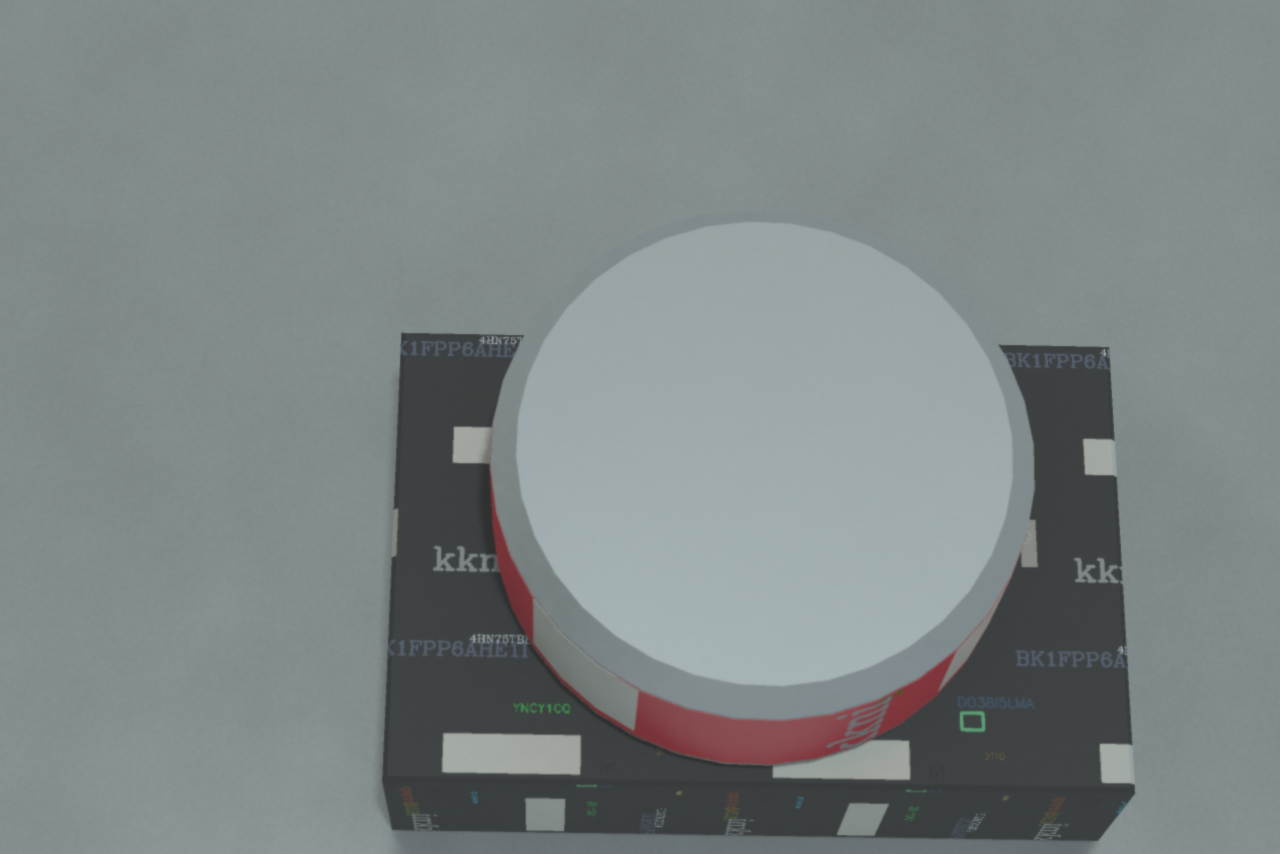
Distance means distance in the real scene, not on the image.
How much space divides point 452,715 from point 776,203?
0.420 ft

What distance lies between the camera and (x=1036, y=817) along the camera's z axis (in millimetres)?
470

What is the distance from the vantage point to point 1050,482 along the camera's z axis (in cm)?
47.3

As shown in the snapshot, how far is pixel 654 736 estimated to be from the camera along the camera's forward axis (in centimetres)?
44.5

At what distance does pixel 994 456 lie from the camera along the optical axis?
0.437m

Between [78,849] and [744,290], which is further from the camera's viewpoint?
[78,849]

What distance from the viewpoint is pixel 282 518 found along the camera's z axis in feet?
1.648

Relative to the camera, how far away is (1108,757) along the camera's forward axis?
456 millimetres

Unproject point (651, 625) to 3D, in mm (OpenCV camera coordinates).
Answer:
(2, 30, 425)

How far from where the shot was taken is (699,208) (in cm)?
52.8

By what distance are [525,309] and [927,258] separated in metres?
0.076

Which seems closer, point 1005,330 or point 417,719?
point 417,719

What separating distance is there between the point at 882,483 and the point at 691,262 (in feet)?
0.155

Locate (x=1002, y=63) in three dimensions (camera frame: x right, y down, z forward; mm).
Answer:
(70, -70, 541)

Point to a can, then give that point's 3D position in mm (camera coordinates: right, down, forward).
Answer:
[758,485], at (18, 9, 434)

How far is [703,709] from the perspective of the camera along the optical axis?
1.391 feet

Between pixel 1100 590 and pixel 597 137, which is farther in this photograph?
pixel 597 137

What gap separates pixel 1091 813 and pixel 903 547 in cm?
6.8
